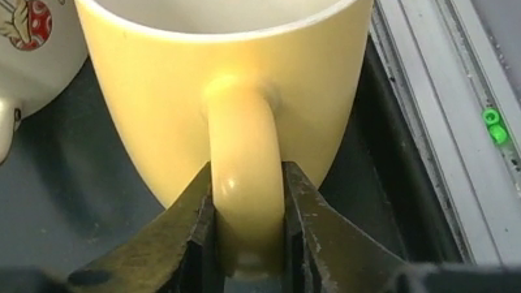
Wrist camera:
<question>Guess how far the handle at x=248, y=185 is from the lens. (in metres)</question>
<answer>About 0.114m.</answer>
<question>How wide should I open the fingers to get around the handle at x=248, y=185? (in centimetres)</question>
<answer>About 1.4cm across.</answer>
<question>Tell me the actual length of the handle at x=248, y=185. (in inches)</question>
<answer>Around 1.6in long.</answer>
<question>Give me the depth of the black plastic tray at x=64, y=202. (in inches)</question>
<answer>9.8in from the camera.</answer>
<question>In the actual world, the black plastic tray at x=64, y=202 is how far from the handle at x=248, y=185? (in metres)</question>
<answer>About 0.160m.</answer>
